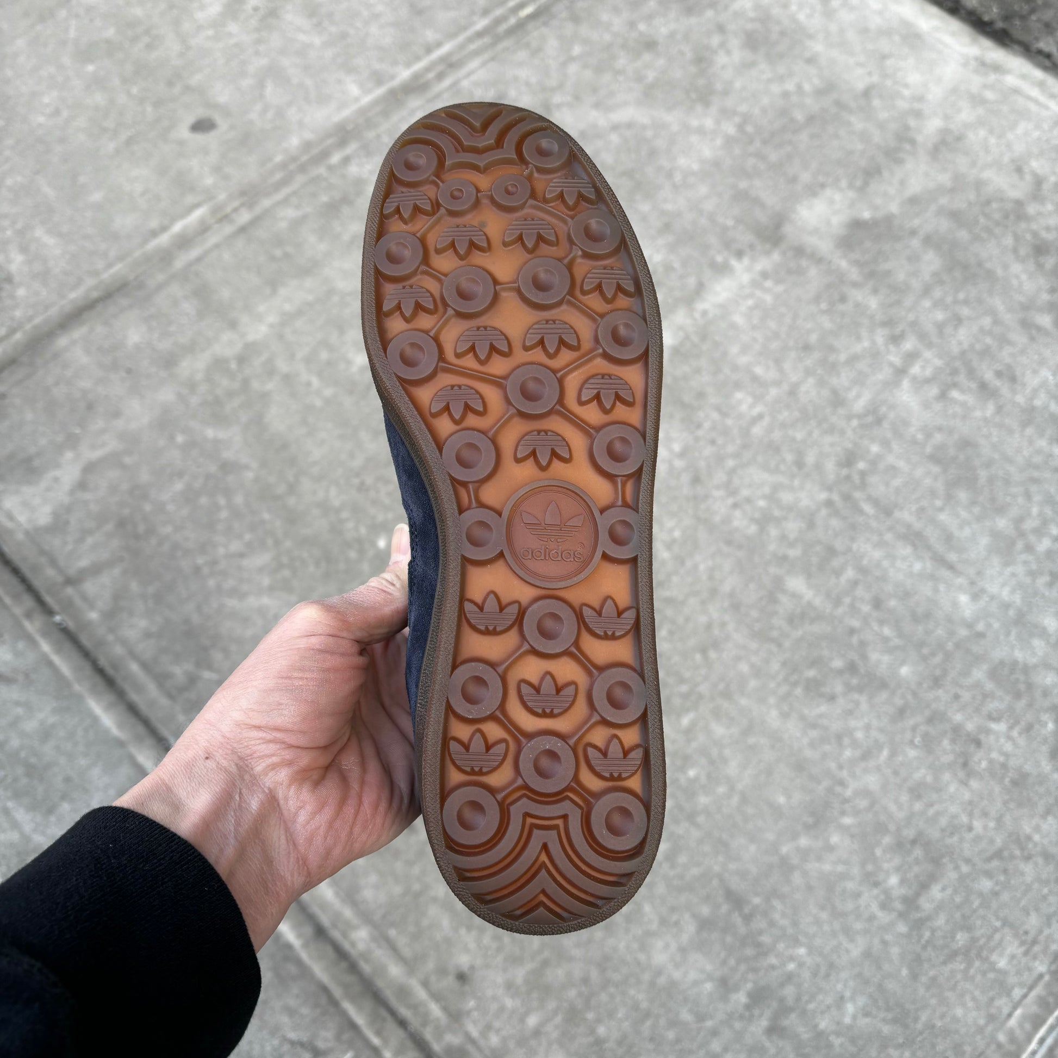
What's the depth of the shoe in this frame, in centimetres? Round it. Tell me briefly. The depth is 50 centimetres.
Could you tell me the width of the shoe, in centimetres? Round it. Tell me briefly. It's about 9 centimetres across.
Before I do anything, I need to know how wide the circular adidas logo patch is. Report lengths in centimetres. Round it. Tell me briefly. About 4 centimetres, judging by the image.
depth of the circular adidas logo patch
Report lengths in centimetres. Round it. Tell me briefly. 50 centimetres or so.
I'm curious how long the shoe is. Report lengths in centimetres. Round it. Tell me briefly. About 29 centimetres, I think.
